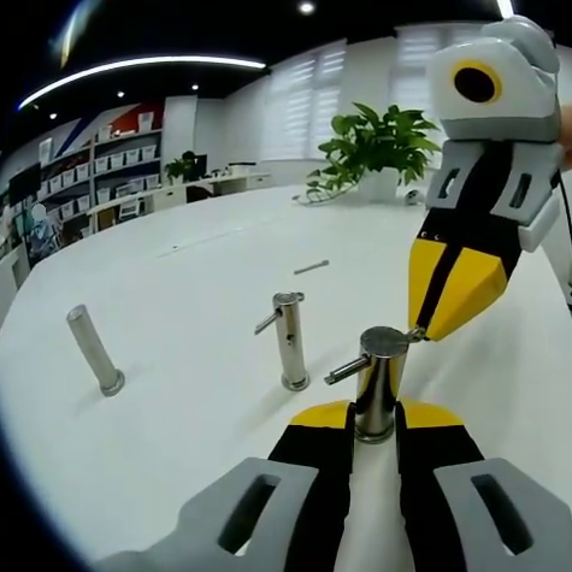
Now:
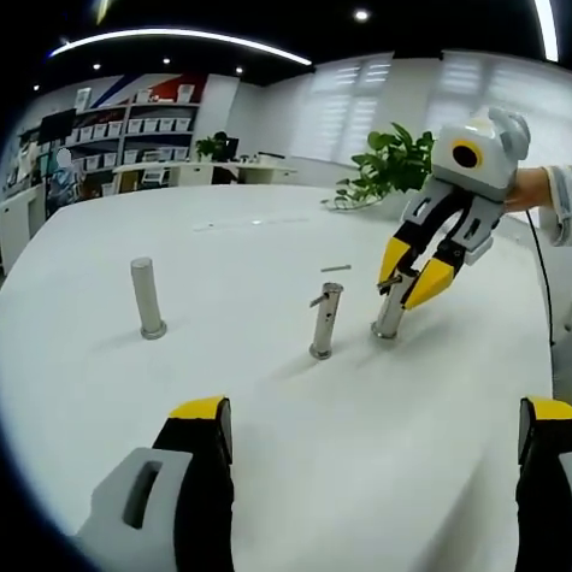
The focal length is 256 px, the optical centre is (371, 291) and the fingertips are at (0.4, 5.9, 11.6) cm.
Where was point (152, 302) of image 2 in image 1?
[99, 353]
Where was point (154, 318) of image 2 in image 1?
[107, 370]
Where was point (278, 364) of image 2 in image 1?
[245, 406]
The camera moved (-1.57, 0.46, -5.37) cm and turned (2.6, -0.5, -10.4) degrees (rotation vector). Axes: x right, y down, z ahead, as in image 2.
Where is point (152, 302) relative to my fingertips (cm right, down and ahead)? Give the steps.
Same point in image 1: (99, 353)
Lens distortion: too large to triangulate
Estimated depth ≈ 14.6 cm
Right of the camera ≈ -17.2 cm
Down from the camera ≈ 0.9 cm
From the fingertips = (right, down, depth) - fingertips = (-17.2, 0.9, 14.6) - (0.4, 5.9, 11.6) = (-17.6, -5.0, 3.0) cm
If I closed now, would that point be between the fingertips? no
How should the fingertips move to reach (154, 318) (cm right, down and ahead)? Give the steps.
Same point in image 1: (107, 370)
Lens distortion: too large to triangulate
Estimated depth ≈ 15.1 cm
Right of the camera ≈ -17.6 cm
Down from the camera ≈ 2.2 cm
From the fingertips = (right, down, depth) - fingertips = (-17.6, 2.2, 15.1) - (0.4, 5.9, 11.6) = (-18.0, -3.7, 3.5) cm
If I closed now, would that point be between the fingertips? no
